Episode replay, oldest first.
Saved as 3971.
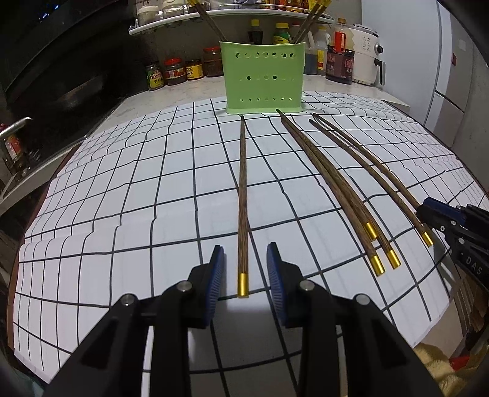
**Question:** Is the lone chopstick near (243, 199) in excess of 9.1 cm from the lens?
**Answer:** Yes.

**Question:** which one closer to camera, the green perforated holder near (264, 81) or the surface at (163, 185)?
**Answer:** The surface at (163, 185).

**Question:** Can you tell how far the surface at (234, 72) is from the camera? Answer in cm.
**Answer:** About 24.7 cm.

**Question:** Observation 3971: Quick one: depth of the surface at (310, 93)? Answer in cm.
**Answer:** About 39.7 cm.

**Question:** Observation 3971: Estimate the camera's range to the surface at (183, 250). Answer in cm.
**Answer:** About 13.4 cm.

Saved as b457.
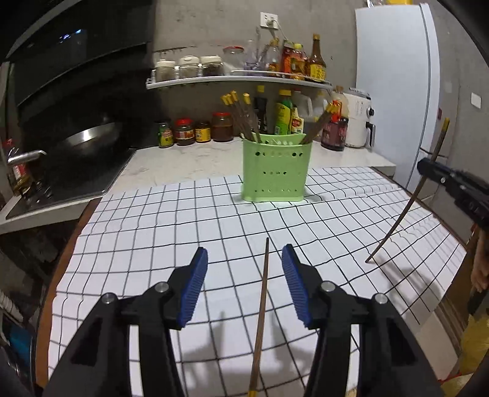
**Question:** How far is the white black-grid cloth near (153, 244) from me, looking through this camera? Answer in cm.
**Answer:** About 28.8 cm.

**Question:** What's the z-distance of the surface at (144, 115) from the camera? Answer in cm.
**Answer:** About 67.9 cm.

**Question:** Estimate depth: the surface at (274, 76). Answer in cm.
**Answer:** About 65.1 cm.

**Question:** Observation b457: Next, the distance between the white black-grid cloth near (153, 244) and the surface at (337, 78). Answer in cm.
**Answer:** About 113.9 cm.

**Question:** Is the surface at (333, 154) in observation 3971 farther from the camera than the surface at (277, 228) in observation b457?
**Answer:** No.

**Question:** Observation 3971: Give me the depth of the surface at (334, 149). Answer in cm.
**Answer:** About 21.7 cm.

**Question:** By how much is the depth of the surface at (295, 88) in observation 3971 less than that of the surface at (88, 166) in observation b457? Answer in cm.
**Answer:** 22.3 cm.

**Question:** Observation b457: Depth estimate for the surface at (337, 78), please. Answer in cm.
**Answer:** About 77.7 cm.

